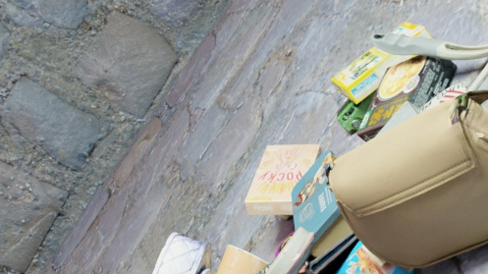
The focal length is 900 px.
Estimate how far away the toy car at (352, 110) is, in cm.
130.4
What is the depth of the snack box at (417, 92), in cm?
116.3
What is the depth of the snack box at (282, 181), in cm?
131.4
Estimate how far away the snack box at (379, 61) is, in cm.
127.7
